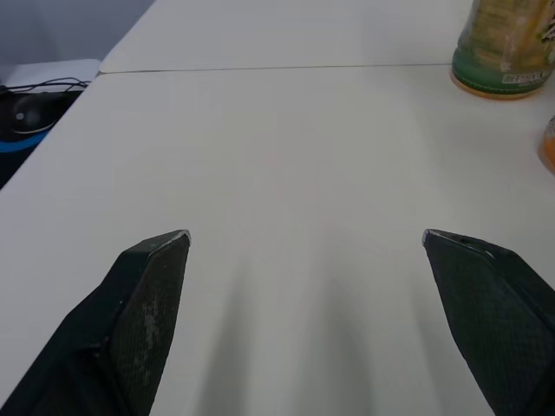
pixel 458,332 range from camera: 83 mm
sensor-to-pixel 146,319 distance: 68 mm
far object pixel 308,334 vs pixel 175,217: pixel 175,217
depth to pixel 479,31: 225 mm
camera range to pixel 377,372: 127 mm
pixel 78,309 depth (from camera): 61 mm
d(pixel 479,31, pixel 78,309): 273 mm
